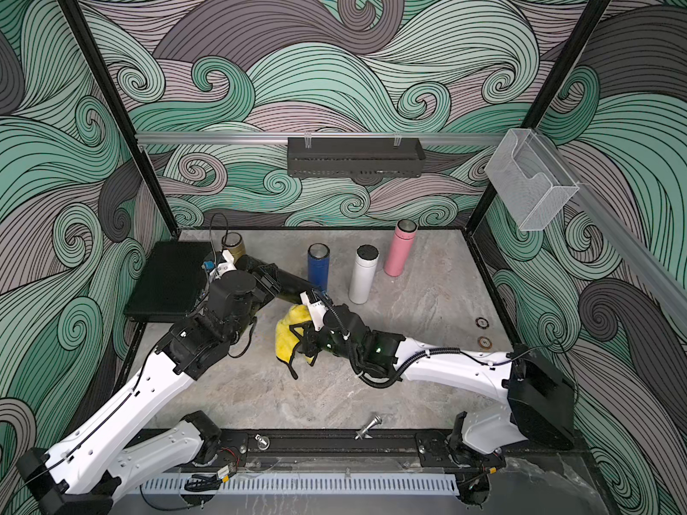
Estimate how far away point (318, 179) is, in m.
1.109
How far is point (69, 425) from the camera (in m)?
0.734
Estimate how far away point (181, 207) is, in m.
1.209
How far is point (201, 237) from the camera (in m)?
1.219
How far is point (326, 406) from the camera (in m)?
0.819
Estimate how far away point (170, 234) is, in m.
1.261
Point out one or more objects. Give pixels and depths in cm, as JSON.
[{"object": "pink thermos", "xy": [399, 249], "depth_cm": 99.7}, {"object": "silver bolt", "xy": [377, 420], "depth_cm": 77.1}, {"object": "black base rail", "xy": [241, 450], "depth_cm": 74.3}]
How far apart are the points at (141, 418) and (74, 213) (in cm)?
57.0
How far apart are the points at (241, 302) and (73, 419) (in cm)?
61.1
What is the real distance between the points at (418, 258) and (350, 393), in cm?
55.4
